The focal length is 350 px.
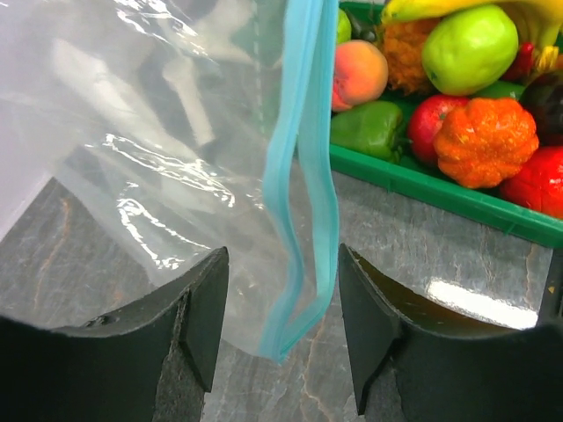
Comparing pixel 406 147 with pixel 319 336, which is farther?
pixel 406 147

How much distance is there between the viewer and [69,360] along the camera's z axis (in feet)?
0.150

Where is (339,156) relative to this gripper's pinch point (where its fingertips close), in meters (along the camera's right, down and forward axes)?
(0.059, -0.079, 0.229)

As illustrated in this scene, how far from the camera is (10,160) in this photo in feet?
1.773

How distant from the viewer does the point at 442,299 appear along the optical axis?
13.46 inches

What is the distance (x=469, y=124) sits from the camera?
0.289 metres

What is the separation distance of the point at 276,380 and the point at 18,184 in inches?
20.66

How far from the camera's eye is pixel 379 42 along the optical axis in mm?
410

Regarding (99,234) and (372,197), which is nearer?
(372,197)

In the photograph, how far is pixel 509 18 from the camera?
11.88 inches

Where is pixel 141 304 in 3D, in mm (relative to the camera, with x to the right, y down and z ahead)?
(-37, 24, 88)

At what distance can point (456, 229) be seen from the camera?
369 millimetres

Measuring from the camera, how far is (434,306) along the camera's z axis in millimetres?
90

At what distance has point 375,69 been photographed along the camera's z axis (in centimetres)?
36.7

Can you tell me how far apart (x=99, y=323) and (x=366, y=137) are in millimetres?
338

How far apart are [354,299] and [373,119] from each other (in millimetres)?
295

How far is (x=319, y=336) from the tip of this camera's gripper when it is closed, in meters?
0.237

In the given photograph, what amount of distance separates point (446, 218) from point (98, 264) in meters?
0.449

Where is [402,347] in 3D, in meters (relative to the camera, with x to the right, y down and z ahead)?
(0.022, 0.026, 0.066)

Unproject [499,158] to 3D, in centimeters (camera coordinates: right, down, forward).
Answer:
(18.2, -4.6, 29.2)

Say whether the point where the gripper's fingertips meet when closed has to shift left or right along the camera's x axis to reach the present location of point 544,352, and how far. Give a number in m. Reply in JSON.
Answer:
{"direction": "right", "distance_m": 0.028}

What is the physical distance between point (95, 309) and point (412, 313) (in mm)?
464

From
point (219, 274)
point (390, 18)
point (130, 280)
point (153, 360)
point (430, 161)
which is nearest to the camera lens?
point (153, 360)

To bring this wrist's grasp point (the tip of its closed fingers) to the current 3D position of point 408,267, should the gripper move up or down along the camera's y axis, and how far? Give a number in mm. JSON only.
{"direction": "down", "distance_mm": 40}

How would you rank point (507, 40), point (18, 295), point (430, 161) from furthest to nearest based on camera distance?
point (18, 295), point (430, 161), point (507, 40)

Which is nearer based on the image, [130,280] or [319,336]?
[319,336]

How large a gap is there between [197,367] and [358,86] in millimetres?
343
